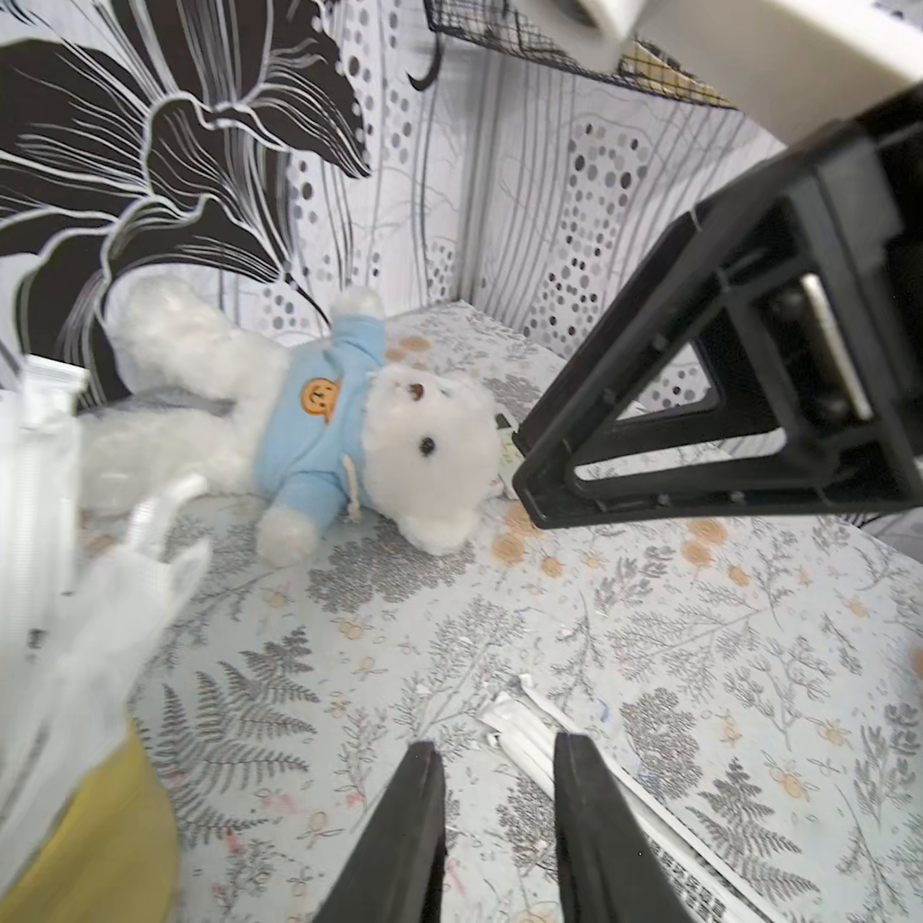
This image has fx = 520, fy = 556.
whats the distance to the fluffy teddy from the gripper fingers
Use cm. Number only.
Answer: 32.1
